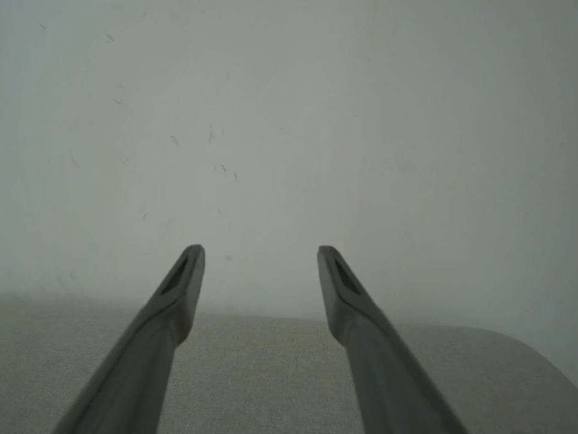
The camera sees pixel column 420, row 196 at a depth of 17.4 inches.
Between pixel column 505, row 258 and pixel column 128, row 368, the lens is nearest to pixel column 128, row 368.
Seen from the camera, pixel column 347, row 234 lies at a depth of 18.5 inches.
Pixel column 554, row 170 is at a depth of 16.4 inches.
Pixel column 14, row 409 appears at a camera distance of 10.0 inches.
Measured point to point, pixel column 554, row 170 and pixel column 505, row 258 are 5.6 inches apart.
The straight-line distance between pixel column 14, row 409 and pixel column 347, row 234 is 17.6 inches.
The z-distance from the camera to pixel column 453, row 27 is 14.4 inches.
